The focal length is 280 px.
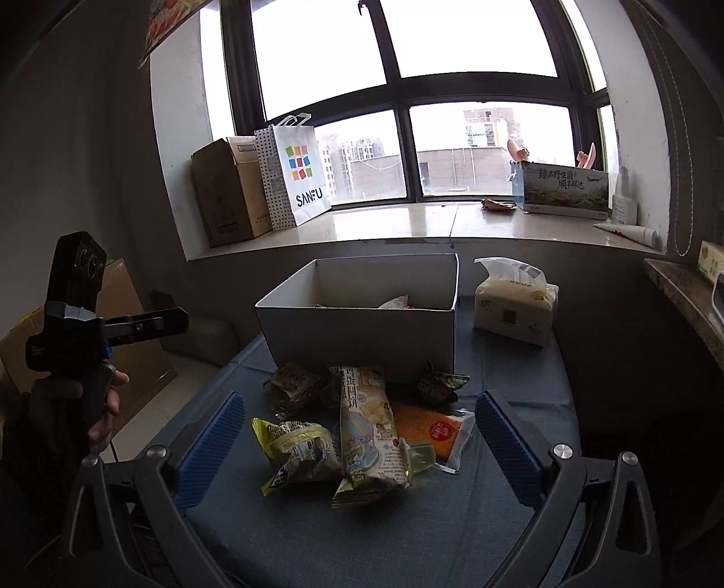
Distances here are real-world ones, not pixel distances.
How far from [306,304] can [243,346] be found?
584 millimetres

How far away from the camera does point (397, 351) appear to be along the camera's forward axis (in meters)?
0.35

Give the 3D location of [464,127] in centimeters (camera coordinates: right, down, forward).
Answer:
(41.5, -71.1, 83.6)

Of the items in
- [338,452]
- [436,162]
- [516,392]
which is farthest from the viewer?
[436,162]

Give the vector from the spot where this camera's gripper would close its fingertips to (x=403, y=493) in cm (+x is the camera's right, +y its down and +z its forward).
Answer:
(4.6, 14.6, 10.7)

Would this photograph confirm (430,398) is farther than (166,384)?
No

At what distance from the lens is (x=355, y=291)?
56.7 cm

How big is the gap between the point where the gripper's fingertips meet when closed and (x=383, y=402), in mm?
183

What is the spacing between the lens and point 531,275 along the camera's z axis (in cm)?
34.3

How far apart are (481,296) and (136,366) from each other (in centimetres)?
104.0

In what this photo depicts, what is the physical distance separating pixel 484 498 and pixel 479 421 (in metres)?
0.19

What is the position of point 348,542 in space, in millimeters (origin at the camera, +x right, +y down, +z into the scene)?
(-8, 216, 196)

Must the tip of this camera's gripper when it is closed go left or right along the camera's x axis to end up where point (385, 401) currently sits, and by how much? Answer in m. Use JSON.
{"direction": "right", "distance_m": 0.031}

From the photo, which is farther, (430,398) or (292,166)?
(292,166)

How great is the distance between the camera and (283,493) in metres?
0.25

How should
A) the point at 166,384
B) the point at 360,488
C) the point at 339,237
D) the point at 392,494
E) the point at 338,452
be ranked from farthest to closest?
the point at 166,384 → the point at 339,237 → the point at 338,452 → the point at 392,494 → the point at 360,488

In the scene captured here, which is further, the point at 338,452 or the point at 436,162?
the point at 436,162

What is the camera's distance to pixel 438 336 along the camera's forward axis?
1.052ft

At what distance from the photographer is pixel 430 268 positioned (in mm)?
490

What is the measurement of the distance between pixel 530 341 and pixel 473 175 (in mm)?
814

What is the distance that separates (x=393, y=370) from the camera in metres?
0.37

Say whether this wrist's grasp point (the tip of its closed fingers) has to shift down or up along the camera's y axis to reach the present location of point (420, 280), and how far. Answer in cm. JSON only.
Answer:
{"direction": "up", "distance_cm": 9.7}

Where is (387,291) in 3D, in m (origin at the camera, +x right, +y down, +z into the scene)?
(0.059, -0.043, 0.541)

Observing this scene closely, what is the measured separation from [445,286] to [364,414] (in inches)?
12.11

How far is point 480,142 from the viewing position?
33.24 inches

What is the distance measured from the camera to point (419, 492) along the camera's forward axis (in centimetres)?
23.4

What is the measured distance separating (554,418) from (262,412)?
397 millimetres
